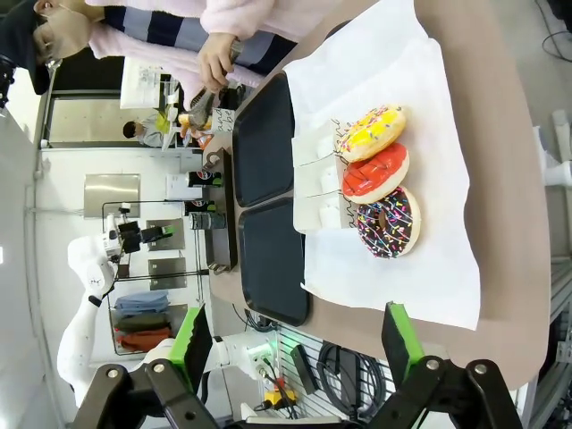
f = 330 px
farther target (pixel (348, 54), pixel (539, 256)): Pixel (348, 54).
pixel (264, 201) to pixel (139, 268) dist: 127.5 in.
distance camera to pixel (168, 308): 139.4 in.
